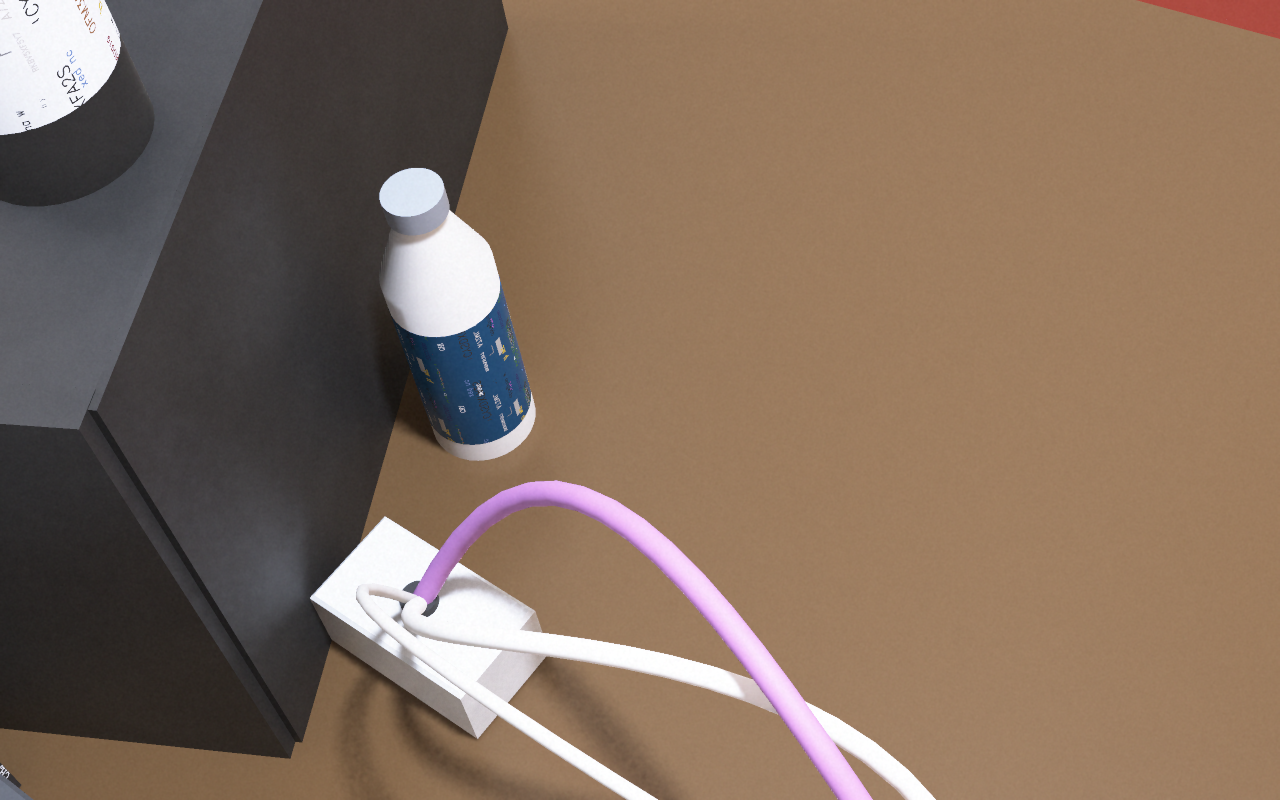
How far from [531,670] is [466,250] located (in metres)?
0.204

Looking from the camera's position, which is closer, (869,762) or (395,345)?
(869,762)

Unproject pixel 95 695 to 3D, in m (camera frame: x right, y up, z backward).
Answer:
(-0.252, -0.137, -0.833)

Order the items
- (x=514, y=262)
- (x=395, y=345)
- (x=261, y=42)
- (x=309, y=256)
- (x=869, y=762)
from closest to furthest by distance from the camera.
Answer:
1. (x=869, y=762)
2. (x=261, y=42)
3. (x=309, y=256)
4. (x=395, y=345)
5. (x=514, y=262)

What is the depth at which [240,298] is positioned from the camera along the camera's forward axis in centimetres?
75.9

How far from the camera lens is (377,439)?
0.943 m

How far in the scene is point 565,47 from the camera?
44.34 inches

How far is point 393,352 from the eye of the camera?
96.0 cm

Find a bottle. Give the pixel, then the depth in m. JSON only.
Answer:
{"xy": [453, 321], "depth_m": 0.854}

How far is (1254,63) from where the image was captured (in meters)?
1.050

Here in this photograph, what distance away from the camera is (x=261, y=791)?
0.850 metres

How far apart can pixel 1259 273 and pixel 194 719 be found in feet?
1.948

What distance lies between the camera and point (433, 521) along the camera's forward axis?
929mm

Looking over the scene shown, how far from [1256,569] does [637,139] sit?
17.13 inches

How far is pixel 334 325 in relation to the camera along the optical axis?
870 mm

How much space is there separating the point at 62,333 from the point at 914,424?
44.5 centimetres

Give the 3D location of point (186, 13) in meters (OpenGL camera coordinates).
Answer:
(-0.193, 0.164, -0.763)

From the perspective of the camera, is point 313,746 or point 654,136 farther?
point 654,136
